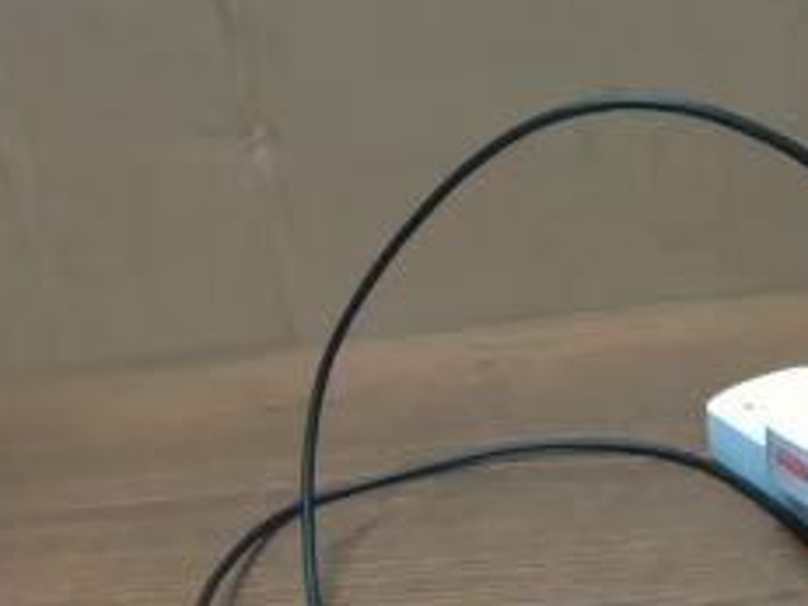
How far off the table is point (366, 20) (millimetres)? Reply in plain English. Its height is 173 mm.
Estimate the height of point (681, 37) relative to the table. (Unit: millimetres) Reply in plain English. It's 139 mm up.
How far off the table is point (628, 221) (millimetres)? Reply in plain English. It's 47 mm up.
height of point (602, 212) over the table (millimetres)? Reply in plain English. Its height is 54 mm.
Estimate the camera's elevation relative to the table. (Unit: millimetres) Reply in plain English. The camera is at 255 mm.
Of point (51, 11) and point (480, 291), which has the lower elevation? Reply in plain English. It's point (480, 291).
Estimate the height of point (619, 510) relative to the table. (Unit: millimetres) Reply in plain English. It's 0 mm up.
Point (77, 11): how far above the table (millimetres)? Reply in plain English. Its height is 203 mm.
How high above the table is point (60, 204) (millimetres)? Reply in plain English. Its height is 101 mm.
